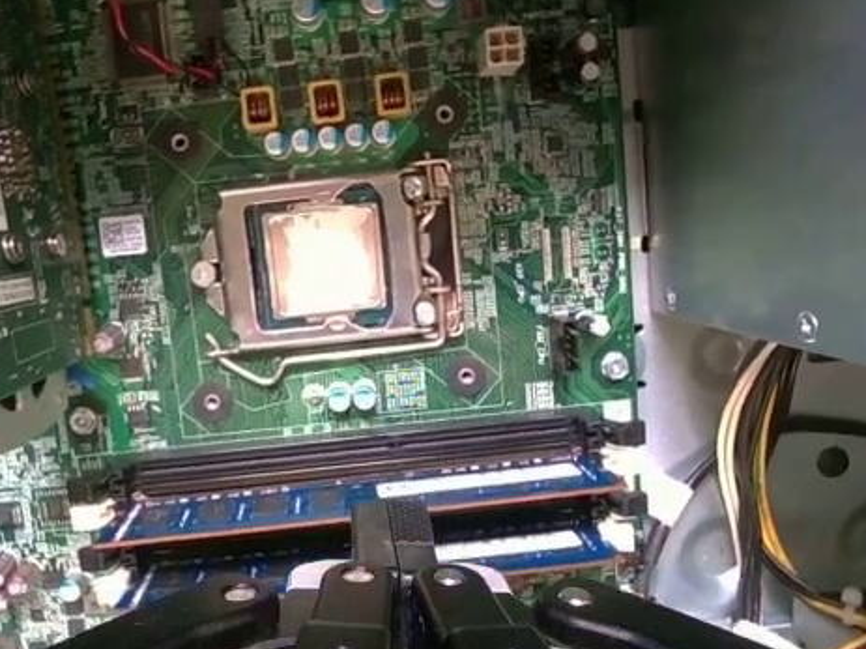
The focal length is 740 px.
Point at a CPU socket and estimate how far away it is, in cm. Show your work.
Location: (335, 262)
Edges: (204, 292), (459, 255)
Size in pixels = sqrt((459 - 204)^2 + (292 - 255)^2) = 258 px
Real size ≈ 7.4 cm
Depth = focal length * real size / size in pixels = 740 * 7.4 / 258 = 21.2 cm
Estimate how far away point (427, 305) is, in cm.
21.4
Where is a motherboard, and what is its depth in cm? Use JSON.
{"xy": [219, 163], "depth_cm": 21.0}
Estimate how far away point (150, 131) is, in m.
0.209
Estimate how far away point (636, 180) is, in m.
0.216
